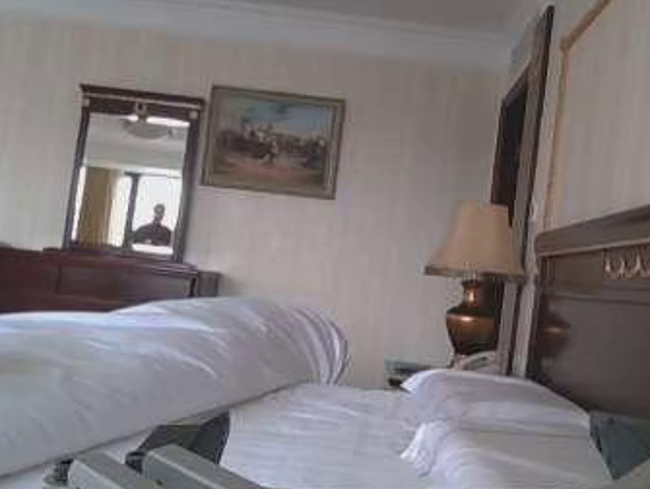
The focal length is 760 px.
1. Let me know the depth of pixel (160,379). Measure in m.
1.65 meters
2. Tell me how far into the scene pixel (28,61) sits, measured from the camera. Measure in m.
4.72 meters
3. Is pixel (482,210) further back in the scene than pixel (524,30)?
no
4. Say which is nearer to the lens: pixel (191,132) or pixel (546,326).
pixel (546,326)
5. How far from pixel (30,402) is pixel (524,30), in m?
3.57 meters
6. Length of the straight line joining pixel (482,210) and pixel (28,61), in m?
3.07 meters
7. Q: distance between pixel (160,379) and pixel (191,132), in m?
3.13 meters
